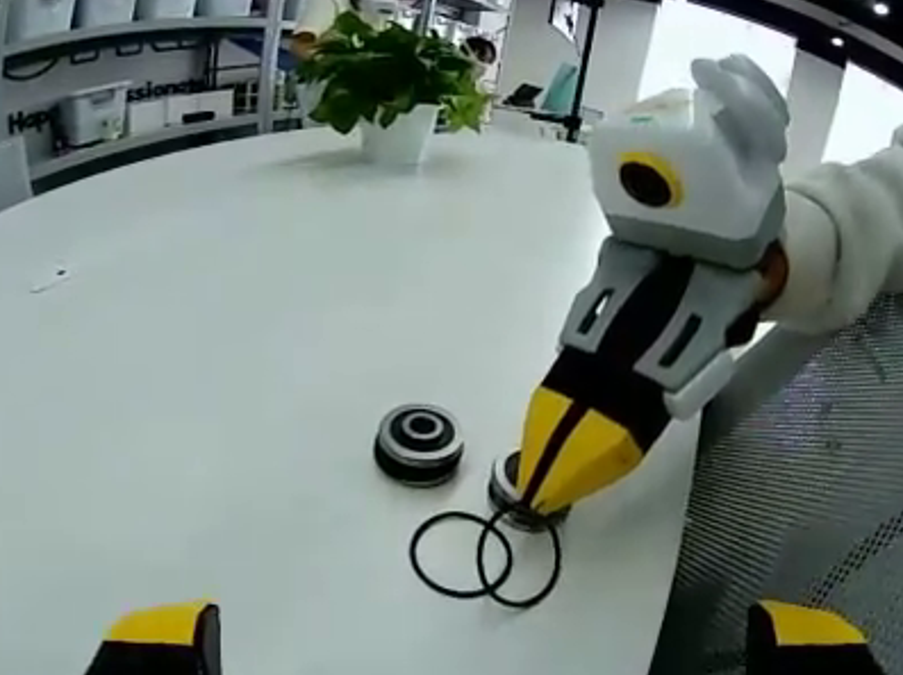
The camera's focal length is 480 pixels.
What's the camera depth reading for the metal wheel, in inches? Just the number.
8.8
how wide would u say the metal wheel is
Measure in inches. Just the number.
1.7
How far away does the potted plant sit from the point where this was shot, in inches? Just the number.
26.9
